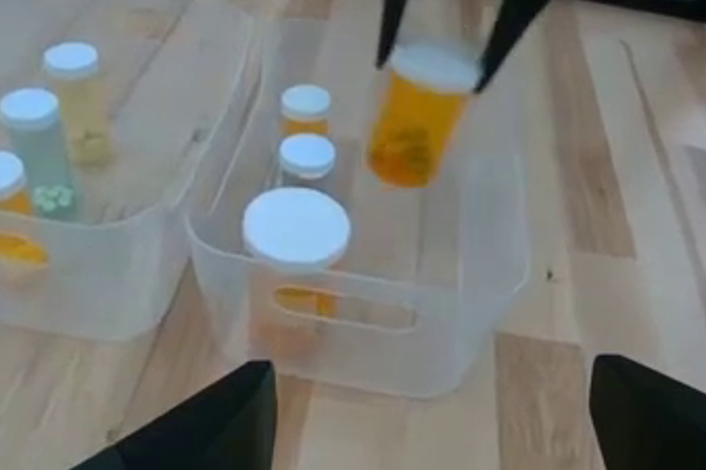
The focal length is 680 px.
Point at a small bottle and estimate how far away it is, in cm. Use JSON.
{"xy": [72, 63], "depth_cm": 34.9}
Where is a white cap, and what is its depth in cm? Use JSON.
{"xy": [293, 222], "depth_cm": 28.2}
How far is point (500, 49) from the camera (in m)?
0.325
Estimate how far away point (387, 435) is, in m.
0.300
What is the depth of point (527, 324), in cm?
35.7
